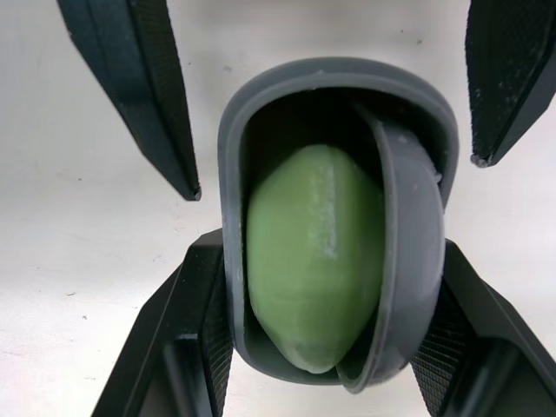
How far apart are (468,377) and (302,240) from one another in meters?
0.04

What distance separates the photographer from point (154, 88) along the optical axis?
0.06 metres

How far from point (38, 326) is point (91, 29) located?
0.438 ft

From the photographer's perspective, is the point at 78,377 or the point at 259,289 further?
the point at 78,377

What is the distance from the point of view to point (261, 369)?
0.07 metres

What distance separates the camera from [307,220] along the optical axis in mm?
56

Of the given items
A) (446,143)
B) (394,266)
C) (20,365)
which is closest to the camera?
(394,266)

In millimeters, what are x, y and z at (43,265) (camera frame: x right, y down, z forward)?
(-97, 23, 137)

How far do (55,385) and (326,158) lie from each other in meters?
0.16

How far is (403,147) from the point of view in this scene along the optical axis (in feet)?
0.20

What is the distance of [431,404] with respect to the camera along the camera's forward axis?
68 millimetres

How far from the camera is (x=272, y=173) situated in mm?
62

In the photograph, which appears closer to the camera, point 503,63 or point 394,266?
point 394,266

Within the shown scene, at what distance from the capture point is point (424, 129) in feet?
0.23

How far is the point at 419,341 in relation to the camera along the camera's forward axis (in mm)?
61

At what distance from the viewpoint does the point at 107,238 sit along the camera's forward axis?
13.9 centimetres

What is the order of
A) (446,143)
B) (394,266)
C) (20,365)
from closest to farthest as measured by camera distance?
(394,266)
(446,143)
(20,365)

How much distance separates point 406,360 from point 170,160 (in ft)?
0.19

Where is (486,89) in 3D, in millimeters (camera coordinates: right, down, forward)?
(48, -28, 78)

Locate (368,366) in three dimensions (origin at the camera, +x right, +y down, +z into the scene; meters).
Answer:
(0.016, 0.028, 0.060)

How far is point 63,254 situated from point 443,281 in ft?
0.46

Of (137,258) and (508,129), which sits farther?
(137,258)
